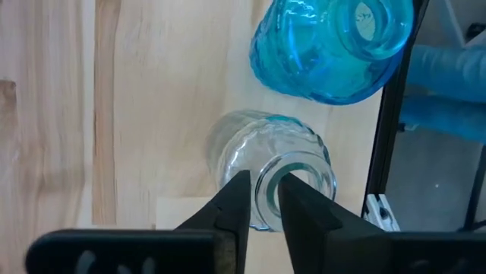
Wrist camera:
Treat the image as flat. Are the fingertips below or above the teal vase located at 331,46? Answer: below
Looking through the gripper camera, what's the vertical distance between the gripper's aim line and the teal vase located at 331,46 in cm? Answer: up 5.7 centimeters
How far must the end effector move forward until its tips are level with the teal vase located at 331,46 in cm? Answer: 1.7 centimeters
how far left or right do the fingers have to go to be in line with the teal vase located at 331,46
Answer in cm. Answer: right 2.7 centimeters
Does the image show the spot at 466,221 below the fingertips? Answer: yes
